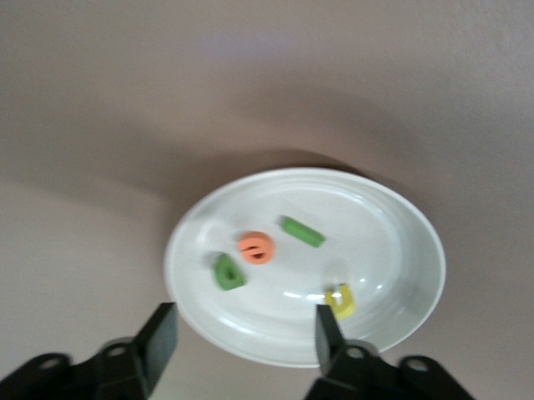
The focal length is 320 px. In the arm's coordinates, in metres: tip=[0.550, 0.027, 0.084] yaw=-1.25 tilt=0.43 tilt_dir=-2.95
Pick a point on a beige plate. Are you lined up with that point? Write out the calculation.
Beige plate: pixel (400, 250)
Where the gripper would land: (259, 224)
Error right in the picture ≈ 0.104 m
Error up in the picture ≈ -0.018 m
Picture right, in the arm's axes = (cos(yaw), sin(yaw)) = (cos(-1.25), sin(-1.25)) = (0.315, -0.949)
Picture up, in the arm's axes = (-sin(yaw), cos(yaw)) = (0.949, 0.315)
Move = error right · picture right + error up · picture up = 0.104 · (0.315, -0.949) + (-0.018) · (0.949, 0.315) = (0.016, -0.104) m
New position = tip + move = (0.550, 0.027) + (0.016, -0.104) = (0.566, -0.077) m
Distance to move = √(0.016² + (-0.104)²) = 0.105 m
Lined up (within 0.02 m)? 0.105 ≥ 0.02, so no
